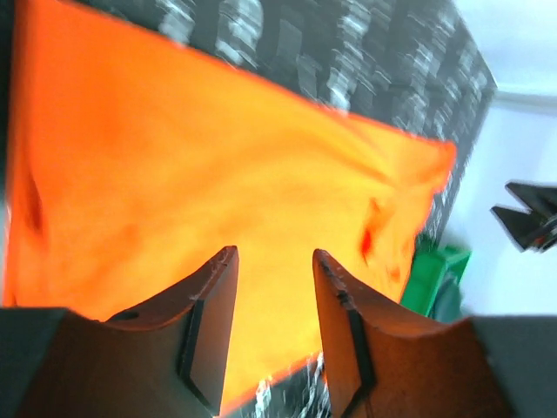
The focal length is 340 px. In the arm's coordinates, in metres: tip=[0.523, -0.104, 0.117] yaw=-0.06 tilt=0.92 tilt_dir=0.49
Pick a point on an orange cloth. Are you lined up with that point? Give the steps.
Orange cloth: at (157, 156)
Going straight down, the gripper lands at: (156, 195)
Error right in the image ≈ 0.004 m
Error up in the image ≈ 0.024 m
Image right, in the arm's axes = (cos(yaw), sin(yaw)) = (cos(-0.06), sin(-0.06)) = (0.998, -0.060)
Image up, in the arm's axes = (-sin(yaw), cos(yaw)) = (0.060, 0.998)
Move = error right · image right + error up · image up = 0.004 · (0.998, -0.060) + 0.024 · (0.060, 0.998) = (0.005, 0.024) m
New position = tip + move = (0.523, -0.104) + (0.005, 0.024) = (0.528, -0.080) m
Length of the move = √(0.005² + 0.024²) = 0.025 m
Lined up (within 0.02 m)? 0.025 ≥ 0.02, so no
